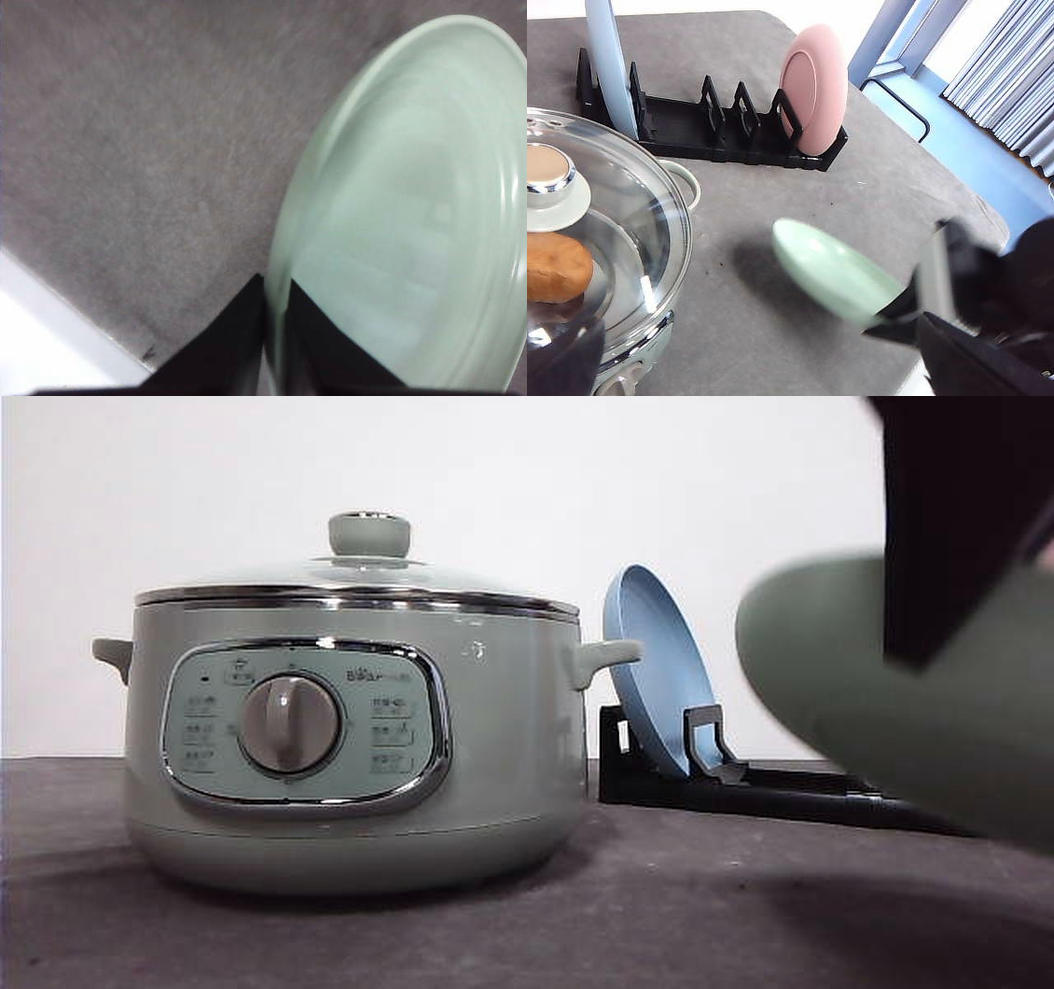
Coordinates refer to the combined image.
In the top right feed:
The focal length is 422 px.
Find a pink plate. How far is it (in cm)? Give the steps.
Position in the image: (816, 88)
Endpoints: (813, 24), (813, 156)
Apparent span = 156 − 24 = 132 px
Real span ≈ 19.7 cm
Distance = focal length × real span ÷ apparent span = 422 × 19.7 ÷ 132 = 63.0 cm
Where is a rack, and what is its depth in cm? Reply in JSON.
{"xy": [710, 126], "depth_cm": 68.5}
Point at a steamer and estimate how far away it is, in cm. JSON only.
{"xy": [635, 281], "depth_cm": 44.4}
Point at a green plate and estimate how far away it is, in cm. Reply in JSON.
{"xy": [830, 271], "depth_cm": 51.0}
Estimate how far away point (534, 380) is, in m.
0.091
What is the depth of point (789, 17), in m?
1.220
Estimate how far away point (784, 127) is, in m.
0.744
